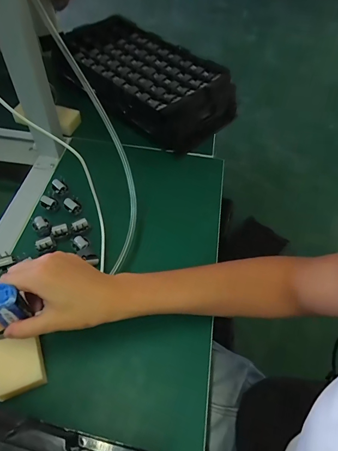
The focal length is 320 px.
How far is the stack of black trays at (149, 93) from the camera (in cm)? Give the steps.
Endpoints: (62, 36), (232, 121)
Physical span: about 40.0 cm
Span in the image = sqrt((232 - 62)^2 + (121 - 36)^2) = 190 px
Depth = focal length * physical span / span in the image = 320 * 40.0 / 190 = 67.4 cm
